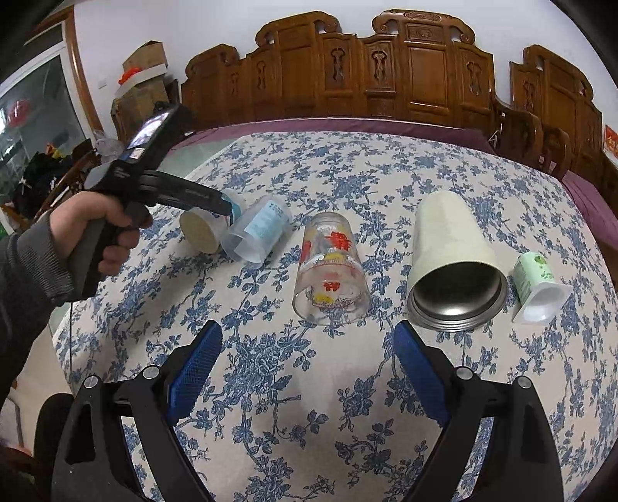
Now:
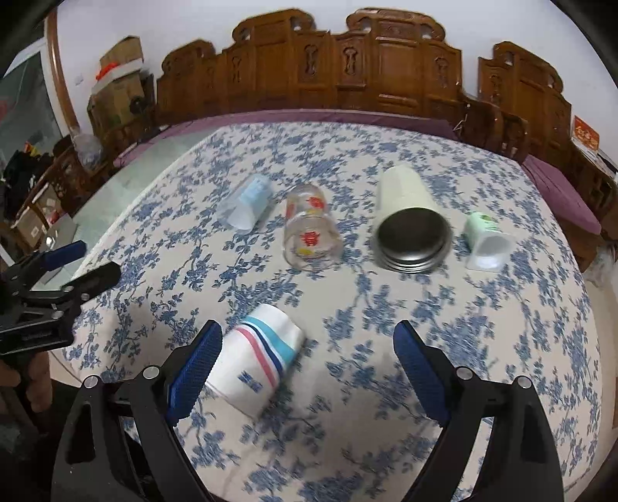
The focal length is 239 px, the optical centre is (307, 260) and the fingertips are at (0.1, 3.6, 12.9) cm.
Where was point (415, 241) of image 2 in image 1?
[458, 291]
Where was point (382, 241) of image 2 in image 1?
[419, 291]
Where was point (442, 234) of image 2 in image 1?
[492, 287]
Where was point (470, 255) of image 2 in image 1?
[519, 307]
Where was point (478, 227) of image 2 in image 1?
[533, 275]
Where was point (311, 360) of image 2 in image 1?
[318, 437]
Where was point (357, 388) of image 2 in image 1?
[367, 472]
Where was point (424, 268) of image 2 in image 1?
[467, 327]
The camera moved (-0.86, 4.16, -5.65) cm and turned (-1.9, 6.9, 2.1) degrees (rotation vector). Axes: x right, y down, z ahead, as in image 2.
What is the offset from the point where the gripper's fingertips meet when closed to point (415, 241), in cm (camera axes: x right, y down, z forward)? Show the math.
Same point in image 1: (458, 291)
Lens distortion: too large to triangulate
Estimated depth ≈ 27.1 cm
Right of the camera ≈ 13.3 cm
Down from the camera ≈ -2.3 cm
Offset = (right, down, depth) − fingertips = (13.3, -2.3, 27.1) − (0.1, 3.6, 12.9) = (13.2, -5.9, 14.2) cm
Between the fingers? no
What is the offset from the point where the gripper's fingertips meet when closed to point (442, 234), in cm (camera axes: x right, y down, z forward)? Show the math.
Same point in image 1: (492, 287)
Lens distortion: too large to triangulate
Estimated depth ≈ 24.2 cm
Right of the camera ≈ 15.5 cm
Down from the camera ≈ -2.9 cm
Offset = (right, down, depth) − fingertips = (15.5, -2.9, 24.2) − (0.1, 3.6, 12.9) = (15.4, -6.5, 11.3) cm
Between the fingers? no
